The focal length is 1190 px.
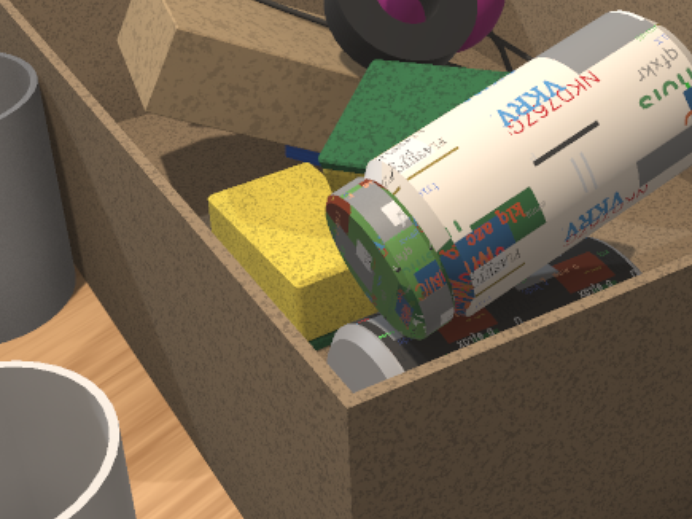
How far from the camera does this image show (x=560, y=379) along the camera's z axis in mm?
355

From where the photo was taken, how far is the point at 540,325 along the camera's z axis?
0.339 meters

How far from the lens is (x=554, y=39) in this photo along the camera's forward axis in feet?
2.221

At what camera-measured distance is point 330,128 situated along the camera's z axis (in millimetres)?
568

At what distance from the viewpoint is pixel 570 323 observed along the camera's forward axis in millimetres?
344

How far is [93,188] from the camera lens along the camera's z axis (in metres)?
0.495

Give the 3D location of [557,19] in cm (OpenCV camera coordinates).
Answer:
(12.0, -13.5, 66.8)

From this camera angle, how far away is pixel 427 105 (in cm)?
50.9

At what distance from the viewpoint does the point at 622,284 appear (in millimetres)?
353

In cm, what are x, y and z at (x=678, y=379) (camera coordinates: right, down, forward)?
(10.7, 3.9, 38.8)

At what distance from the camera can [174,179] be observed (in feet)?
2.091
